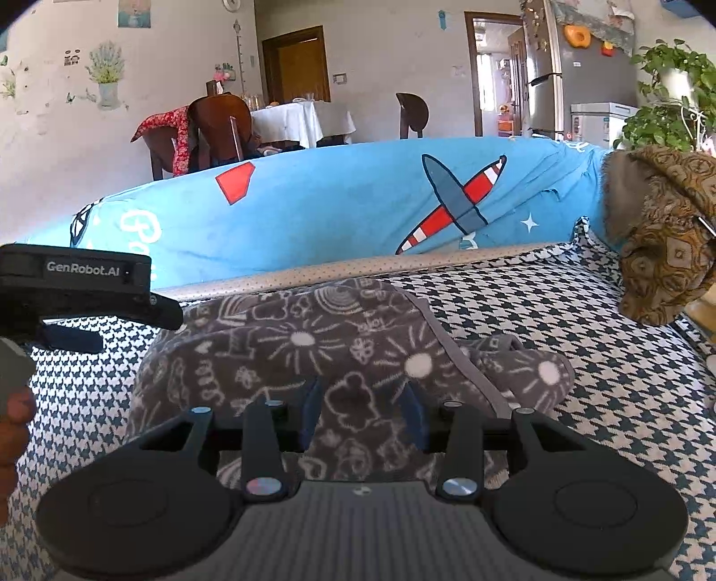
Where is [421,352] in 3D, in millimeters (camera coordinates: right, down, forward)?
(35, 25, 192)

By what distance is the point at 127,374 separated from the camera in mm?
297

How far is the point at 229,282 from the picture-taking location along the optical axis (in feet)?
1.421

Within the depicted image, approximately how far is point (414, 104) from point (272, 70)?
2461 millimetres

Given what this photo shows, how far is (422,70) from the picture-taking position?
305.8cm

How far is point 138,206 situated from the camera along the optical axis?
0.414 metres

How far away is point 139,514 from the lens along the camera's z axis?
40mm

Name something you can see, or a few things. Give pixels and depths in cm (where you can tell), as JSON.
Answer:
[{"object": "grey fleece garment", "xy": [340, 353], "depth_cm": 19.2}, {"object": "brown patterned cloth", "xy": [667, 242]}]

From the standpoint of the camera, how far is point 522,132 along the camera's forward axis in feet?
7.238

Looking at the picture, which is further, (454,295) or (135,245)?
(135,245)

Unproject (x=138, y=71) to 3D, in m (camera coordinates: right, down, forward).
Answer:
(-1.377, -1.471, 1.297)

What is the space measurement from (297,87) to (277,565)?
15.102 ft

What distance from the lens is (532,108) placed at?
1813mm

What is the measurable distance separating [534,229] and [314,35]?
4350mm

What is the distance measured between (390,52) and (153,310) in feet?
13.708

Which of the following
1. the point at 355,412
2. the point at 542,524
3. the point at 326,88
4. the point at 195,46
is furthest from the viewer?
the point at 326,88

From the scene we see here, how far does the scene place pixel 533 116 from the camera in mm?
1823

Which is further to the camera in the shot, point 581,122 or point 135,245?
point 581,122
